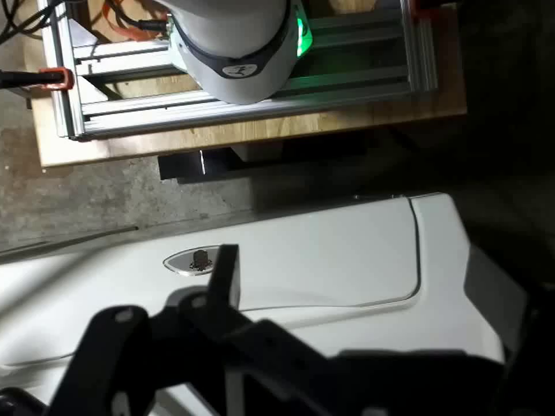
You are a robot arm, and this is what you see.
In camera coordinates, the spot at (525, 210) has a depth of 133 centimeters.
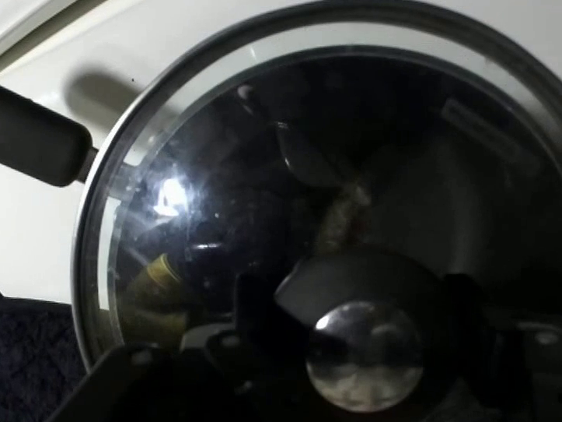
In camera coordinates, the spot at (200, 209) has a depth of 19 centimeters.
